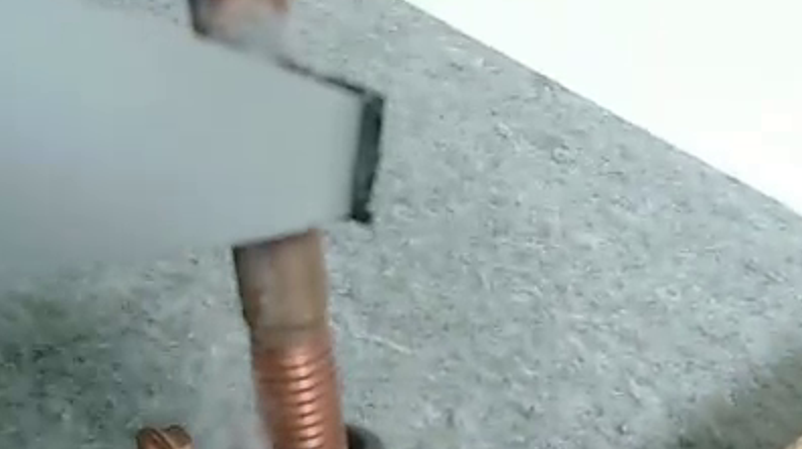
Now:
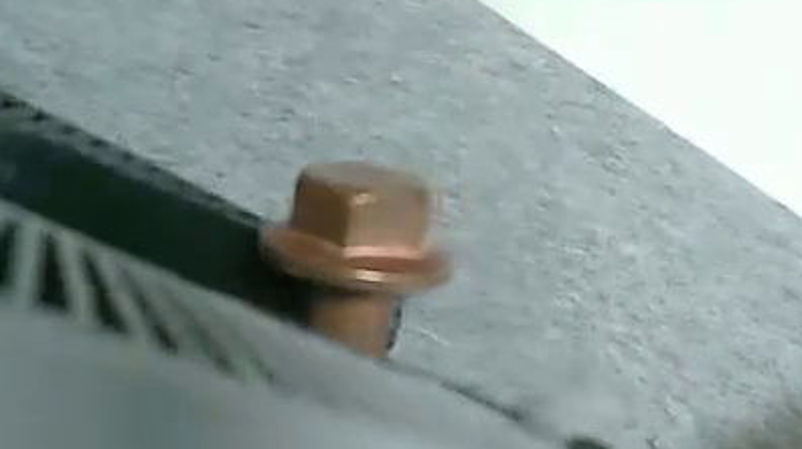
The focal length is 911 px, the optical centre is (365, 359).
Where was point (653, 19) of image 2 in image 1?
[587, 8]
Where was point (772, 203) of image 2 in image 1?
[723, 178]
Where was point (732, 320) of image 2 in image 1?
[691, 298]
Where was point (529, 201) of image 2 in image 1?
[480, 199]
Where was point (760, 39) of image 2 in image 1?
[693, 17]
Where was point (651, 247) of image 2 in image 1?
[605, 234]
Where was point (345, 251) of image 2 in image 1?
moved
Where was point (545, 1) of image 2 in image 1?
[480, 0]
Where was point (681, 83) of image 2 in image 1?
[622, 69]
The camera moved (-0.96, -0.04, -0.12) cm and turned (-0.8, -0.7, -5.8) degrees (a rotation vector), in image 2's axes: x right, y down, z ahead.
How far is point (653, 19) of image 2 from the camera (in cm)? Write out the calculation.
In image 1: (587, 8)
Lens distortion: small
With the camera's turn undone = (587, 8) rotated by (0.8, 0.7, 5.8) degrees = (635, 17)
Shift in x = 635 - 653 = -18 px
Pixels from centre = 635 - 365 = 270 px
Depth = (focal length * move right - pixels from centre * move ahead) / shift = (911 * (-0.96) - 270 * (-0.12)) / (-18) = (-874.56 - (-32.4)) / (-18) = -842.16 / (-18) = 46.8 cm
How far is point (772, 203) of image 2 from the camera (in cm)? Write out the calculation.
In image 1: (723, 178)
Lens distortion: small
With the camera's turn undone = (723, 178) rotated by (0.8, 0.7, 5.8) degrees = (754, 202)
Shift in x = 754 - 772 = -18 px
Pixels from centre = 754 - 365 = 389 px
Depth = (focal length * move right - pixels from centre * move ahead) / shift = (911 * (-0.96) - 389 * (-0.12)) / (-18) = (-874.56 - (-46.68)) / (-18) = -827.88 / (-18) = 46.0 cm
